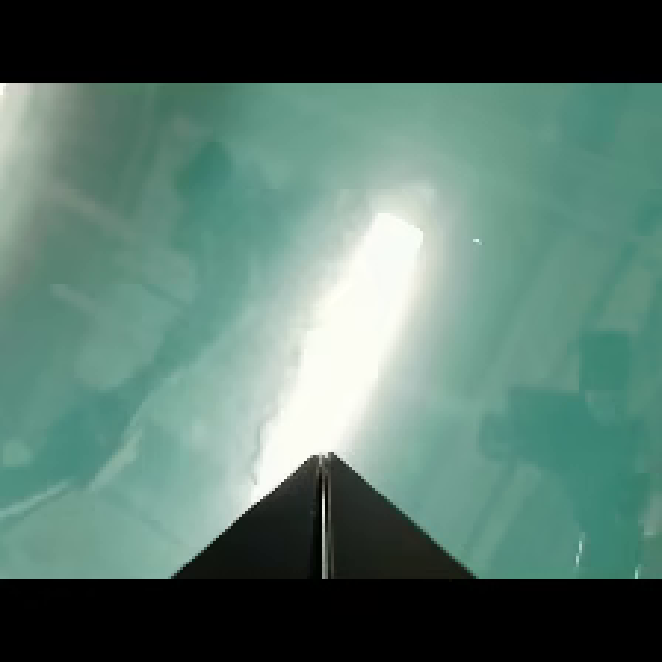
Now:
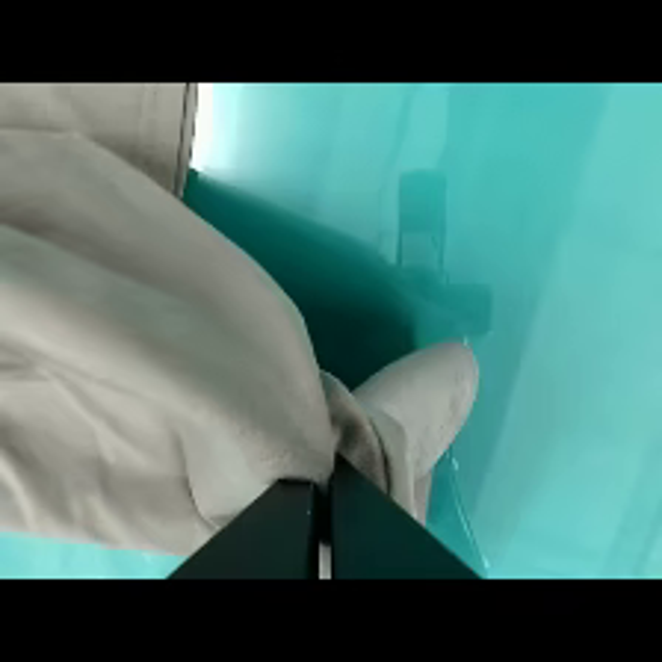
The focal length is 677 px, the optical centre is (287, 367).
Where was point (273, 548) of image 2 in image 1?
on the gripper
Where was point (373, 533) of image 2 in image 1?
on the gripper
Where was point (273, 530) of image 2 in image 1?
on the gripper
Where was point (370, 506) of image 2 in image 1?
on the gripper
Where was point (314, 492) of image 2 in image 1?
on the gripper
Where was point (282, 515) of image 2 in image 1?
on the gripper
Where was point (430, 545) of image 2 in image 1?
on the gripper
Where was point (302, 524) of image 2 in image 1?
on the gripper
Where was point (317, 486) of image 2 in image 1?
on the gripper
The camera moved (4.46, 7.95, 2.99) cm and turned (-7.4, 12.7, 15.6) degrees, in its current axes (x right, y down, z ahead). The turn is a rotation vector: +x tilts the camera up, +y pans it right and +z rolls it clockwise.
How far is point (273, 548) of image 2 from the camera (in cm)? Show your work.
Same point in image 1: it moves with the camera, so can't triangulate
Depth by eye ≈ 11.5 cm
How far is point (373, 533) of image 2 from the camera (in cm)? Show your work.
Same point in image 1: it moves with the camera, so can't triangulate
Depth by eye ≈ 12.0 cm
